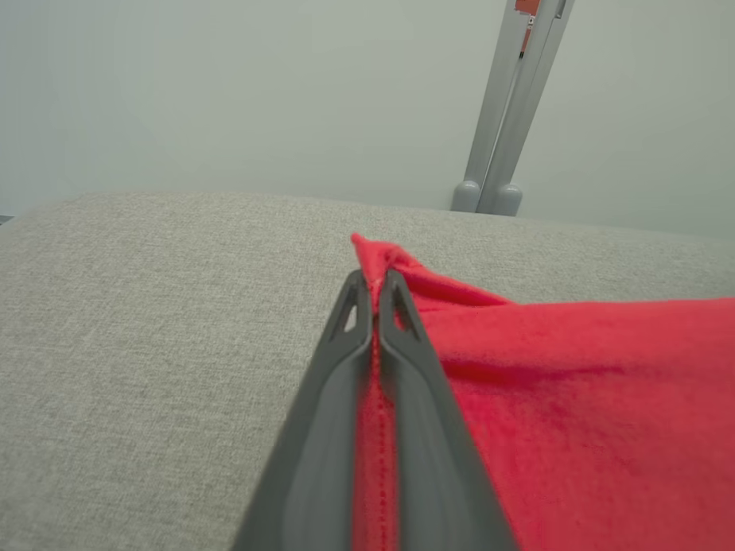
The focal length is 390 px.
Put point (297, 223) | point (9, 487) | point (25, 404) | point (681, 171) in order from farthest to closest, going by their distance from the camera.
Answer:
1. point (681, 171)
2. point (297, 223)
3. point (25, 404)
4. point (9, 487)

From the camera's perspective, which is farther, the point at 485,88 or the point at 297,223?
the point at 485,88

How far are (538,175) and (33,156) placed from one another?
0.826 m

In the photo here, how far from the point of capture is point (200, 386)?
0.172 metres

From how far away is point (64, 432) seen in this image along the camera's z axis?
154 millimetres

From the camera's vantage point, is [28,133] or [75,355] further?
[28,133]

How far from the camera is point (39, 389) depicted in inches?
6.61

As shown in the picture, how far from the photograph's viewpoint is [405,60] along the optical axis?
0.480 metres

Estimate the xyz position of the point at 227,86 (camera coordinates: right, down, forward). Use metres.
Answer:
(-0.192, -0.263, 0.521)

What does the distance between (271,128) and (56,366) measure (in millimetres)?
462

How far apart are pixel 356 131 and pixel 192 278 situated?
15.72 inches

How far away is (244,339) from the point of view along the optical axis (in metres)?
0.191

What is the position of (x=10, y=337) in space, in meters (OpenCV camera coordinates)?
(-0.179, 0.031, 0.188)

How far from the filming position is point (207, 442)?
0.506 ft

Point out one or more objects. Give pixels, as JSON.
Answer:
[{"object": "red cloth", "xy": [609, 402]}]

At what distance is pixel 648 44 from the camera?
440mm

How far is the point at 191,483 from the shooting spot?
14.3 centimetres

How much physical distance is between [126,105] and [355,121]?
0.344m
